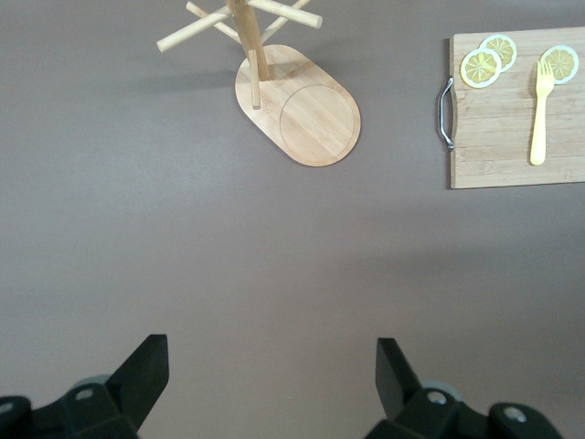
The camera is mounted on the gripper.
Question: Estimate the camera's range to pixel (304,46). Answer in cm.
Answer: 56.1

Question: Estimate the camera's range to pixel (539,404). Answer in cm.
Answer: 62.3

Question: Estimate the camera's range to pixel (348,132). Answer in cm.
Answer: 56.5

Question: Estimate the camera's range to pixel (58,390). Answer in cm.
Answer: 61.7

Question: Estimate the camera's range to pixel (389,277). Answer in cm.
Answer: 60.0

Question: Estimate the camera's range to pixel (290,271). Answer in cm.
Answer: 59.8

